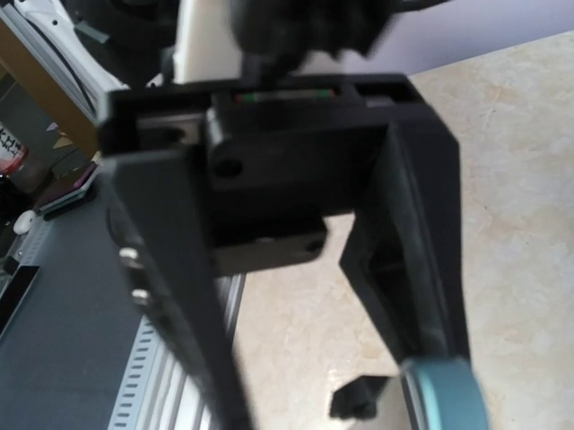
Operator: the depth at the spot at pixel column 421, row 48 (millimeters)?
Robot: Close to 602mm.
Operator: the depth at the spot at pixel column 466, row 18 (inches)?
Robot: 21.9in, roughly.
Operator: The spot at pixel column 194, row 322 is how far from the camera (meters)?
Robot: I'd estimate 0.096m.
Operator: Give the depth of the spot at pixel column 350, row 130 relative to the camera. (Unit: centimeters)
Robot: Its depth is about 12.1cm.
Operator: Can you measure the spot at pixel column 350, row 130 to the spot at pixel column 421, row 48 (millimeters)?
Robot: About 553mm.
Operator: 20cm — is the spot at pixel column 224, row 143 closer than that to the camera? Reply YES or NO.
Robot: YES.
